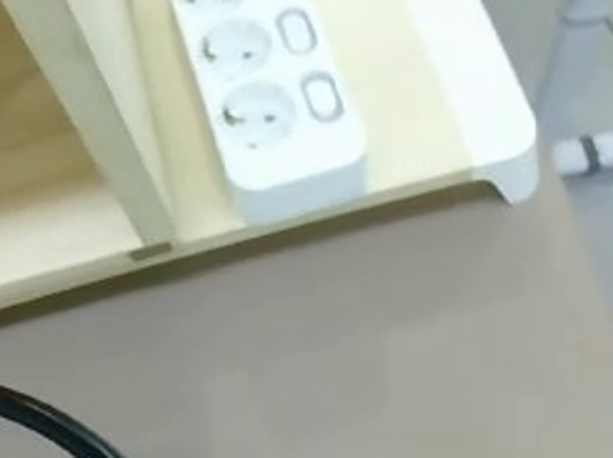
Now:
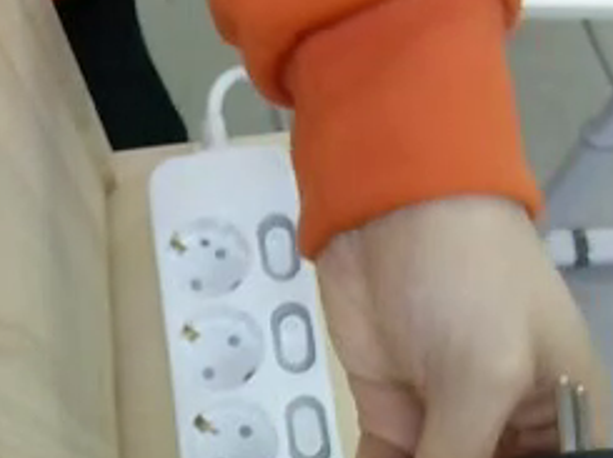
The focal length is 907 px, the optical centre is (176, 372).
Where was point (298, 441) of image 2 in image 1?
[315, 104]
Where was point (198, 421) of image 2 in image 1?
[227, 116]
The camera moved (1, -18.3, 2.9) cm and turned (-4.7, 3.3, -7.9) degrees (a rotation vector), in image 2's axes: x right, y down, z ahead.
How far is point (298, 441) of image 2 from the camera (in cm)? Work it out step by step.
Same point in image 1: (315, 104)
Lens distortion: too large to triangulate
Depth ≈ 38.3 cm
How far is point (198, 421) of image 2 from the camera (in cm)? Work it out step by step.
Same point in image 1: (227, 116)
Lens distortion: too large to triangulate
Depth ≈ 39.5 cm
